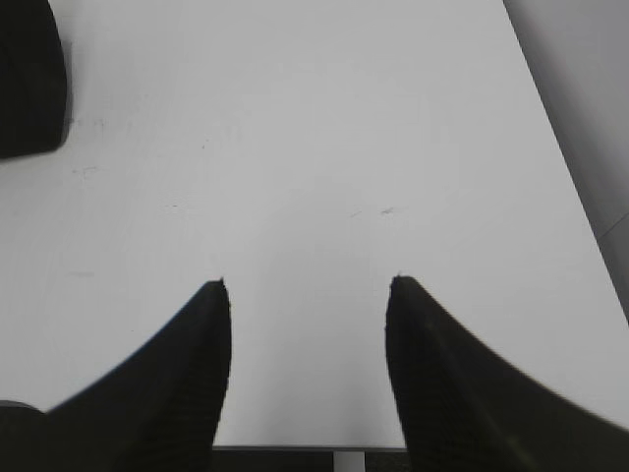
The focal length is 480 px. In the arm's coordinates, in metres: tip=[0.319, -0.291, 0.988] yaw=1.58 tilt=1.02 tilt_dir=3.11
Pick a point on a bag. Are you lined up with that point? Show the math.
Bag: at (29, 83)
Spot straight below the gripper: (283, 456)
Gap right in the picture ≈ -0.203 m
Gap up in the picture ≈ 0.254 m
Picture right, in the arm's axes = (cos(yaw), sin(yaw)) = (cos(1.58), sin(1.58)) = (-0.009, 1.000)
Picture up, in the arm's axes = (-sin(yaw), cos(yaw)) = (-1.000, -0.009)
Move = gap right * picture right + gap up * picture up = -0.203 * (-0.009, 1.000) + 0.254 * (-1.000, -0.009) = (-0.252, -0.205) m
Target = tip + move = (0.319, -0.291) + (-0.252, -0.205) = (0.067, -0.496) m
Length of the move = sqrt((-0.252)^2 + (-0.205)^2) = 0.325 m
Lined up (within 0.02 m)? 0.325 >= 0.02, so no
